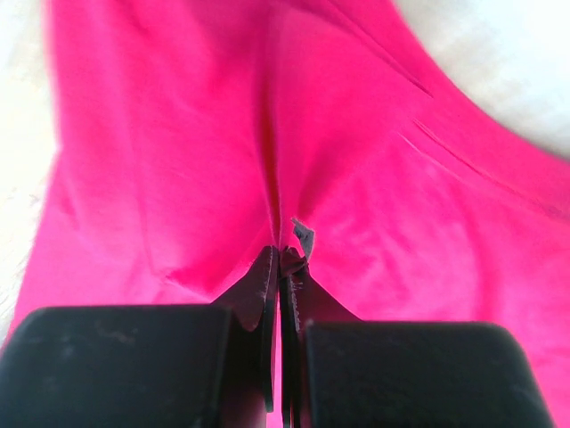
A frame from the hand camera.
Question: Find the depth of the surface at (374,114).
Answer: 14.4 cm

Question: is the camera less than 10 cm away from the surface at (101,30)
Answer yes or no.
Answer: No

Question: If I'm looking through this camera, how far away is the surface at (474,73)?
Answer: 13.1 cm

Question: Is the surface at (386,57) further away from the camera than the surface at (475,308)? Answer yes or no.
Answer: No

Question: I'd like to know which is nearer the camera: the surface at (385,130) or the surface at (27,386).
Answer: The surface at (27,386)

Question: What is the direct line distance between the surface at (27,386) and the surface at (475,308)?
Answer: 22.2 cm

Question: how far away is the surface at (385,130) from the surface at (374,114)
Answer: 0.9 cm

